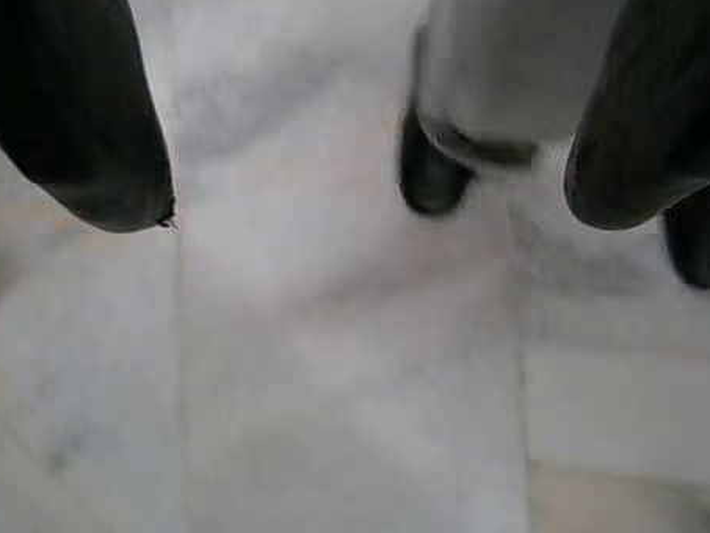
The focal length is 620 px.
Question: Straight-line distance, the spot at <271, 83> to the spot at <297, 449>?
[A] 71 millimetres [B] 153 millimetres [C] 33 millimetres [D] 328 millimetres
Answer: D

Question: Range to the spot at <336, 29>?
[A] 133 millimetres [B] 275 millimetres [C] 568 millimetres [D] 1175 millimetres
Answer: C

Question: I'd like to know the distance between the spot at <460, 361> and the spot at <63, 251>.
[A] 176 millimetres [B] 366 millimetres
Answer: B

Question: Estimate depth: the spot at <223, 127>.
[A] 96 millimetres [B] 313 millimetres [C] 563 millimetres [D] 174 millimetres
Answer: C

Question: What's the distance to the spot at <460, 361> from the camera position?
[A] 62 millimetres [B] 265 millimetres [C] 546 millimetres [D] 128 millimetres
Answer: C

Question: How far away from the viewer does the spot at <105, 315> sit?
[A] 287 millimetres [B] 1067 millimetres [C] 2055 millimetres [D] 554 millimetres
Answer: D

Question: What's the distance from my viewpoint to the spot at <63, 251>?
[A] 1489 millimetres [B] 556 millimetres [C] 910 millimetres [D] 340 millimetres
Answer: B

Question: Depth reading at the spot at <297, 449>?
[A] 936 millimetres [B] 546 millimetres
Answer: B

